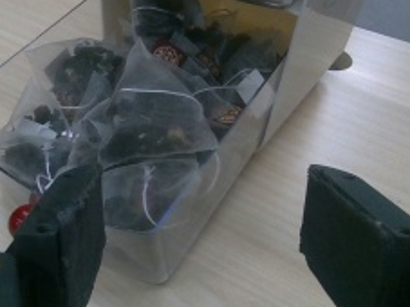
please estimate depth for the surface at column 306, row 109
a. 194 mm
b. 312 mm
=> b. 312 mm
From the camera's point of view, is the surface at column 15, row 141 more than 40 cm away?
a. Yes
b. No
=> b. No
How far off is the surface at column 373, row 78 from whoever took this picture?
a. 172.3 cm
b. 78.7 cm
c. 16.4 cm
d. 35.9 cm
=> d. 35.9 cm
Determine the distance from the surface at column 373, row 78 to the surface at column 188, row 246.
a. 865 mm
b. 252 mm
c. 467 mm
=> b. 252 mm
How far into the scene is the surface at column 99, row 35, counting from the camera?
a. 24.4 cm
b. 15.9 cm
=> a. 24.4 cm
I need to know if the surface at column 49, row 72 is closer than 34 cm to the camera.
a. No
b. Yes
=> b. Yes
